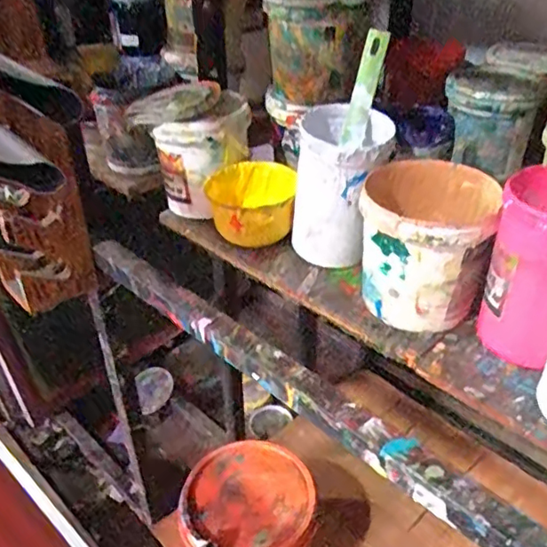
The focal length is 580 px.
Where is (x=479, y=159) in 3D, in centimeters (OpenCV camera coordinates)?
(27.0, -14.9, 76.3)

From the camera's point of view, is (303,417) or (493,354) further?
(303,417)

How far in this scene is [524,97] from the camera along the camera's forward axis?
728 millimetres

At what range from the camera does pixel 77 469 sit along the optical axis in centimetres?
118.2

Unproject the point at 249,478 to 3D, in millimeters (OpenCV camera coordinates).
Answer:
(-38, 332, 948)

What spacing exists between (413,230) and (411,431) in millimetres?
164

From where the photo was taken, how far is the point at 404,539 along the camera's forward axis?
3.311ft

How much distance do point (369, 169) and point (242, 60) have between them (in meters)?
0.330

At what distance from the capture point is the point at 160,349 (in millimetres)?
1366

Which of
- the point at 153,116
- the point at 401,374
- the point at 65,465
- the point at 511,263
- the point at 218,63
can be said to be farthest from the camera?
the point at 65,465

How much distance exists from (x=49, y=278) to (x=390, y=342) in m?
0.423

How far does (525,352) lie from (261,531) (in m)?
0.542

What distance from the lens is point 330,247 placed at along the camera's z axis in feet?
2.004

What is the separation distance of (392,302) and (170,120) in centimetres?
32.0

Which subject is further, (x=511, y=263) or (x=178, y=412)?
(x=178, y=412)

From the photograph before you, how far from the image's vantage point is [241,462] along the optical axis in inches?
38.08

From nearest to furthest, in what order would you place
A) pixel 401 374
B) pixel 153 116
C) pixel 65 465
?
pixel 401 374 → pixel 153 116 → pixel 65 465

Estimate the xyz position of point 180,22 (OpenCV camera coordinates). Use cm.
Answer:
(-12.6, -34.0, 79.2)

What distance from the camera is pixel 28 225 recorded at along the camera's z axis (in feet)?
2.174

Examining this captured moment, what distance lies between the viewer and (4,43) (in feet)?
1.812

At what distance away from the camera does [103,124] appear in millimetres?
811

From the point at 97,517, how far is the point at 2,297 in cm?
45.8

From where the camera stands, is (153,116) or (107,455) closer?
(153,116)
